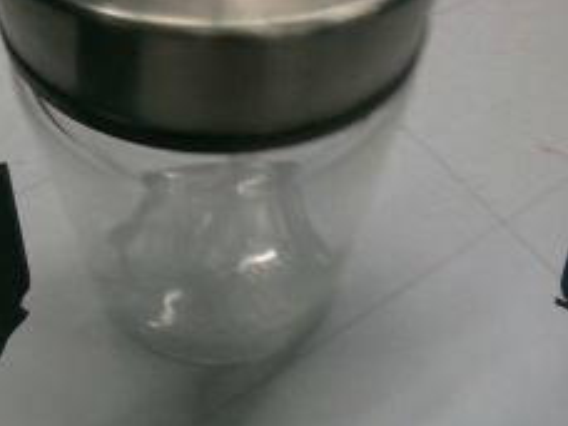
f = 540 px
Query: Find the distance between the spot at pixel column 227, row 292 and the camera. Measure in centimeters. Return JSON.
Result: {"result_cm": 15.9}
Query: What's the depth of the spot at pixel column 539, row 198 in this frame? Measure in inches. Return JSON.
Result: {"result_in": 7.5}
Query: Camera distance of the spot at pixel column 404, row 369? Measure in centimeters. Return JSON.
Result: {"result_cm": 15.0}
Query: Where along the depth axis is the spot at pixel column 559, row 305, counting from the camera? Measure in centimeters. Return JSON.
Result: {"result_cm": 16.7}
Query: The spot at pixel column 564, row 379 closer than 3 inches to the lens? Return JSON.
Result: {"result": false}
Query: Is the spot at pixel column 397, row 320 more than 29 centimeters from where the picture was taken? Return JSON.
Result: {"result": false}
